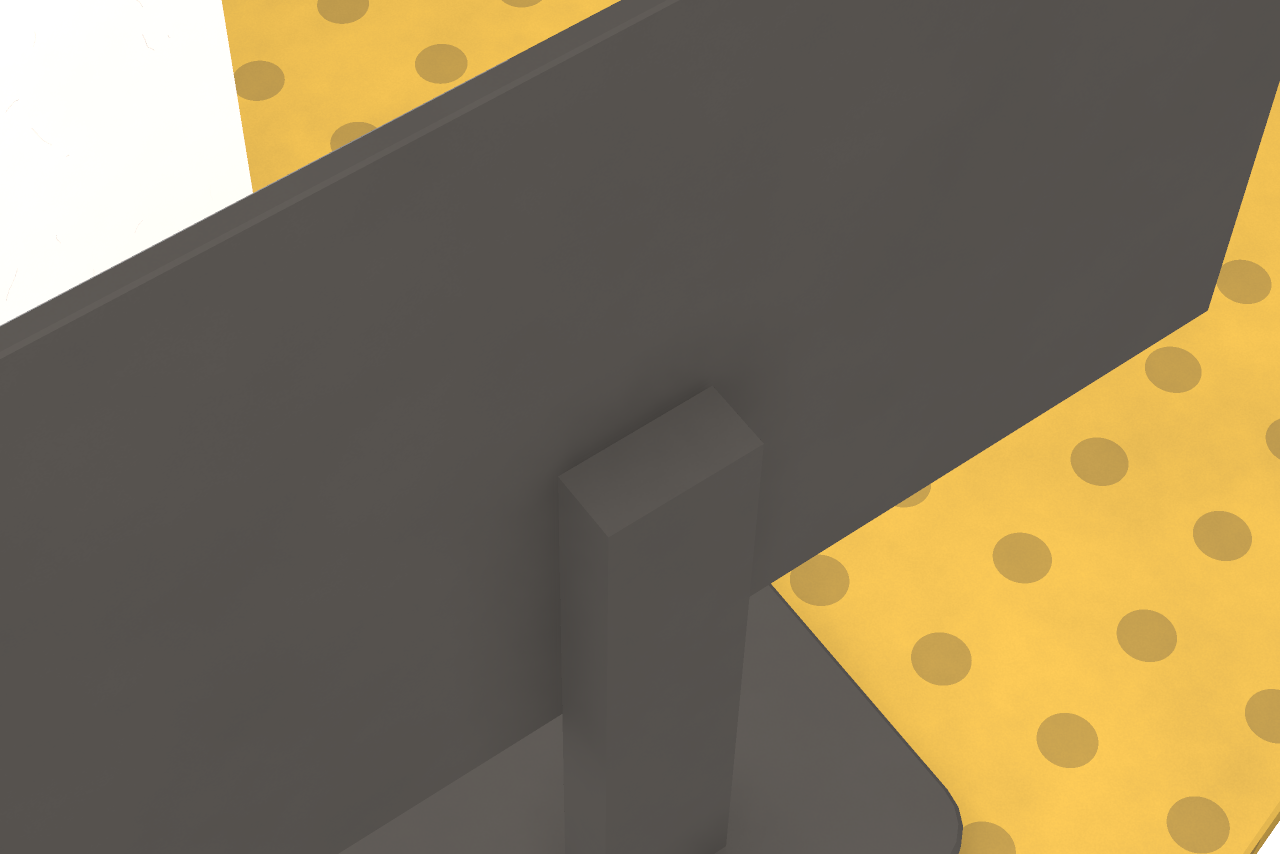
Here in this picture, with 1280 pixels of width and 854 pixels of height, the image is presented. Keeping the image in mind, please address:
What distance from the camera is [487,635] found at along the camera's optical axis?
0.839 meters

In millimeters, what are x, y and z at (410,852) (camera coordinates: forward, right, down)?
(1019, -85, 157)

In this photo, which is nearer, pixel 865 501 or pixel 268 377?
pixel 268 377

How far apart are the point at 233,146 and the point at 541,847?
0.935ft

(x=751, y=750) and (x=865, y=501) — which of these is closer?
(x=865, y=501)

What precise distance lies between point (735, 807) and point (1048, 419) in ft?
0.743

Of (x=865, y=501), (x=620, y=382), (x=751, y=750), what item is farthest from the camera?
(x=751, y=750)

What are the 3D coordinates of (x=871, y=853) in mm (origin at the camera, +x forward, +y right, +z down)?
(1021, 86, 158)

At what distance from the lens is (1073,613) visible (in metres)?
1.091

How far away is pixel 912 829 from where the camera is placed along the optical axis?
3.369 feet

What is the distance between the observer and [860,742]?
41.20 inches

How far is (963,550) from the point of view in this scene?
1106 mm

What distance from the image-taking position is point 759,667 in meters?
1.064

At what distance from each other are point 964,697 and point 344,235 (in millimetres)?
491

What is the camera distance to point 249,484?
2.283 ft

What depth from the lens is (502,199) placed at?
674mm

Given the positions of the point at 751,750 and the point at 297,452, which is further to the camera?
the point at 751,750

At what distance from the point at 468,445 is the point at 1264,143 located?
0.591 m

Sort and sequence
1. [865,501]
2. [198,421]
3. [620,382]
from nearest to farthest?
1. [198,421]
2. [620,382]
3. [865,501]

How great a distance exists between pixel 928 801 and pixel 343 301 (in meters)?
0.445

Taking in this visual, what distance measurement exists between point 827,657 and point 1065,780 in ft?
0.333

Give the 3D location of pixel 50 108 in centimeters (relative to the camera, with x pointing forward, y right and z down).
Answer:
(94.3, -20.1, -10.9)

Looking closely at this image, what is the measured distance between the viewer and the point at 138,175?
1002 mm
